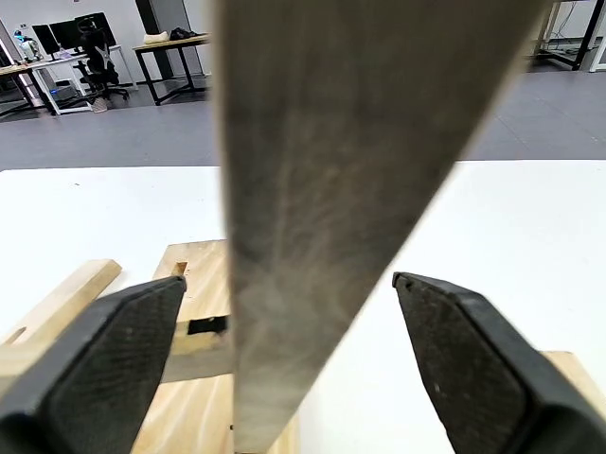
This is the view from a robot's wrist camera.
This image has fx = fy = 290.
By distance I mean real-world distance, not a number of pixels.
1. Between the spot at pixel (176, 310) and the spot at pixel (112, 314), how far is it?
28 millimeters.
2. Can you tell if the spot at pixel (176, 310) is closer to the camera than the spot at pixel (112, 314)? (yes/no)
No.
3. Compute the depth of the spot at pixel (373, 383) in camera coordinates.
179 millimeters.
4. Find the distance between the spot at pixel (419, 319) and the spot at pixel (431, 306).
8 millimeters.
